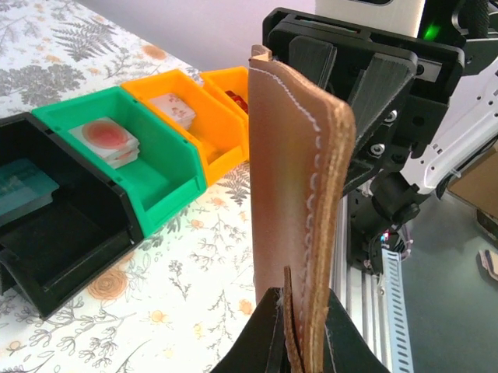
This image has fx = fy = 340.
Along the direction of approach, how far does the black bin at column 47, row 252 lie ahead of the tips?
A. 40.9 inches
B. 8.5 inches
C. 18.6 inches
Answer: B
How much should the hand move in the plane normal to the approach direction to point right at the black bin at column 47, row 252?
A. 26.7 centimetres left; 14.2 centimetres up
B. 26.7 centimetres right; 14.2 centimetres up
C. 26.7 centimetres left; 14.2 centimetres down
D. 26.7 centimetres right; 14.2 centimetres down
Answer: C
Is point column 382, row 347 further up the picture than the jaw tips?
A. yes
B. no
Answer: B
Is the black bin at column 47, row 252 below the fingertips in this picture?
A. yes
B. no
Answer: B
